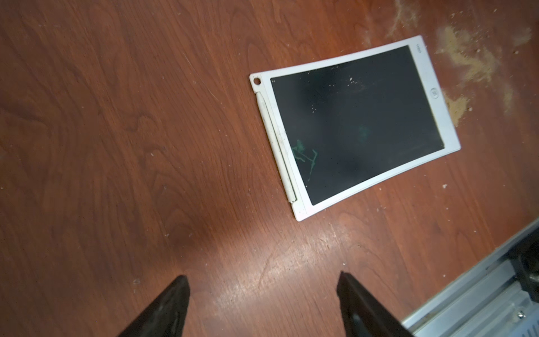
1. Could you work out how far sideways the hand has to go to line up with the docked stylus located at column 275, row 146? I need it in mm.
Best guess: 11 millimetres right.
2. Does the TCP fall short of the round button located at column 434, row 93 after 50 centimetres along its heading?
No.
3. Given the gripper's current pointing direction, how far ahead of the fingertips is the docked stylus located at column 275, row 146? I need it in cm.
Roughly 13.4 centimetres ahead of the tips.
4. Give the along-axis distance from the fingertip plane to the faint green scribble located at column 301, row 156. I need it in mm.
The faint green scribble located at column 301, row 156 is 135 millimetres ahead.
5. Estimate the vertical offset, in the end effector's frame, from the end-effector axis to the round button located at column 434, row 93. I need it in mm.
The gripper's vertical error to the round button located at column 434, row 93, expressed in its own frame, is 63 millimetres up.
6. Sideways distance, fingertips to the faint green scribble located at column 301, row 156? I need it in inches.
Roughly 1.6 inches right.
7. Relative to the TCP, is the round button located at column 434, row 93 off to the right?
Yes.
